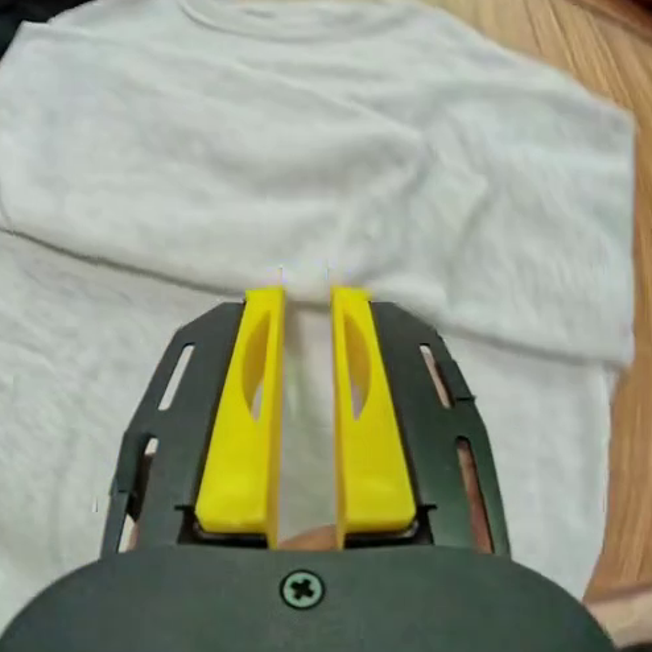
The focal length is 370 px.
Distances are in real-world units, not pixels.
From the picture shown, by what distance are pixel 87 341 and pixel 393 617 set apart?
23.9 centimetres

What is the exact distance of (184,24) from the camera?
0.291 m

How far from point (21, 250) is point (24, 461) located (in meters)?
0.159

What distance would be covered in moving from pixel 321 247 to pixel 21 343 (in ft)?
0.730

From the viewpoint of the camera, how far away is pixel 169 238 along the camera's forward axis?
0.715 ft

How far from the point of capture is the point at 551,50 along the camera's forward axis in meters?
0.309

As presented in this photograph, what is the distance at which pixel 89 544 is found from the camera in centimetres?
18.0

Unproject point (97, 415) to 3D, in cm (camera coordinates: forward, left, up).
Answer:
(19.9, 14.2, -5.7)

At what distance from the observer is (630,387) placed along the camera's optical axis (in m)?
0.219

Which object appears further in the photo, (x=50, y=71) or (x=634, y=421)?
(x=50, y=71)

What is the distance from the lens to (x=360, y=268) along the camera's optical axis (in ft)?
0.679

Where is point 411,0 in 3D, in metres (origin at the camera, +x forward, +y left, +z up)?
(0.290, -0.094, 0.341)

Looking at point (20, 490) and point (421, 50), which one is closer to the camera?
point (20, 490)

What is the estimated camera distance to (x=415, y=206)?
221mm

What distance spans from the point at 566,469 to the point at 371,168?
0.229 m

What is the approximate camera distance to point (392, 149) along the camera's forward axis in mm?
233

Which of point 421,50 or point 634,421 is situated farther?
point 421,50

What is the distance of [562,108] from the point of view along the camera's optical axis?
0.249 m

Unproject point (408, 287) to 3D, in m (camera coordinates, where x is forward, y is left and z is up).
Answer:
(0.207, -0.047, 0.022)

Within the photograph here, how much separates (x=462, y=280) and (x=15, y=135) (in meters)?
0.405
